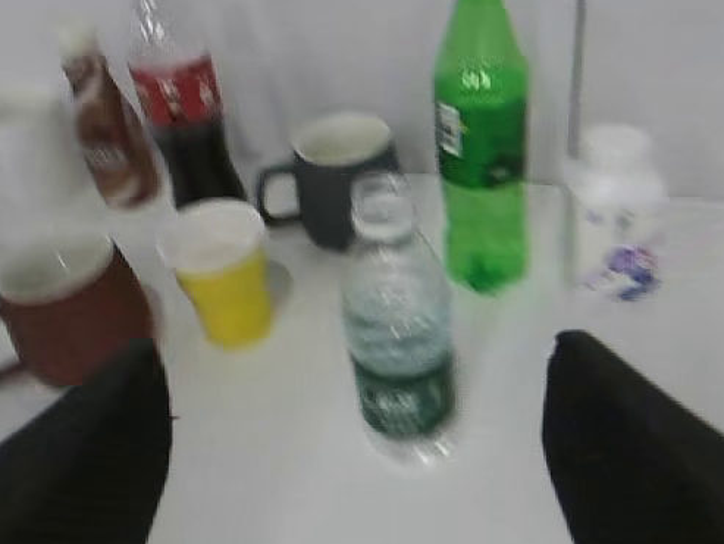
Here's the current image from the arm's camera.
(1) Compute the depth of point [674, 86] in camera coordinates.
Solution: 52.8 cm.
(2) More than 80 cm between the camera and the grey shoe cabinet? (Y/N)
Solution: I can't see the grey shoe cabinet here.
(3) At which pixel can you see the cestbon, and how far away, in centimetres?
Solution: [398, 327], 35.2 cm
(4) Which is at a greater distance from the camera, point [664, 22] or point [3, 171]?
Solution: Point [3, 171].
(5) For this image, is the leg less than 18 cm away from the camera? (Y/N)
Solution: I don't see any leg in this image.
